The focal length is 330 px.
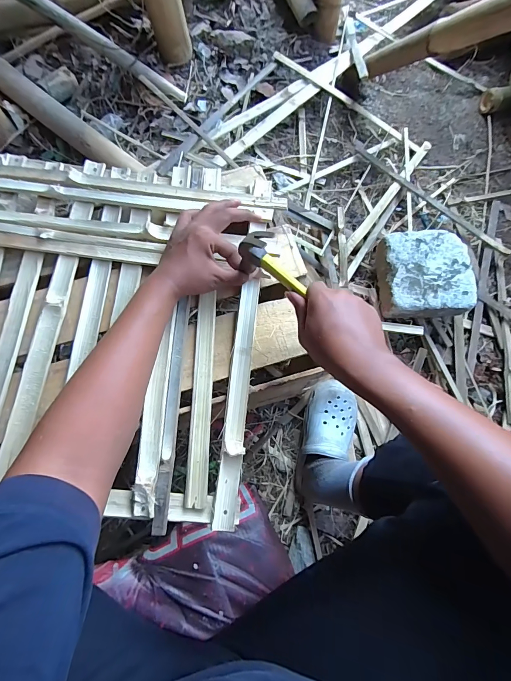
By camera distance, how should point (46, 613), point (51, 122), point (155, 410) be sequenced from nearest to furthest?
point (46, 613) → point (155, 410) → point (51, 122)

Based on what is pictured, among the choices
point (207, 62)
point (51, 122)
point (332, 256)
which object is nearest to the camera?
point (332, 256)

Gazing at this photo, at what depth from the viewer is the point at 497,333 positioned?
0.835 metres

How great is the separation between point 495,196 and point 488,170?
0.083 metres

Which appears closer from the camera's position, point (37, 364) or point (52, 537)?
point (52, 537)

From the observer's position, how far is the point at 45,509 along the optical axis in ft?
0.848

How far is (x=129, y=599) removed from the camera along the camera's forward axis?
0.472m

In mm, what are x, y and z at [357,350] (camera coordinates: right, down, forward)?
(105, 10, 342)

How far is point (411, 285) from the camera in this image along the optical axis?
76.2 cm

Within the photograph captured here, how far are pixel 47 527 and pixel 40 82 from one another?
1191 millimetres

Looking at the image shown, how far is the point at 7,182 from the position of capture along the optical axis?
0.517 metres

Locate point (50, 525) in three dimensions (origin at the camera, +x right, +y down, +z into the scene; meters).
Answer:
(-0.155, 0.139, 0.251)

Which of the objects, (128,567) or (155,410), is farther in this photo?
(128,567)

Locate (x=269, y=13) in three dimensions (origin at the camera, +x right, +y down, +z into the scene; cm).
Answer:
(4.4, -103.9, 105.7)

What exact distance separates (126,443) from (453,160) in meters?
1.155

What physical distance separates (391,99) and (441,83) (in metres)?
0.186

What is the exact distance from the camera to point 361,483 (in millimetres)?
551

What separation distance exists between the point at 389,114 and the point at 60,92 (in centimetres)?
96.5

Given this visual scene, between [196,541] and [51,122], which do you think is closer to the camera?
[196,541]

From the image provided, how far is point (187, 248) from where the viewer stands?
426mm

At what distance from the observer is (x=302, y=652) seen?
1.364ft

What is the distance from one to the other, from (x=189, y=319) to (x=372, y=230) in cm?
64.6

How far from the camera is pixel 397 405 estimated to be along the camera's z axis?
321 millimetres
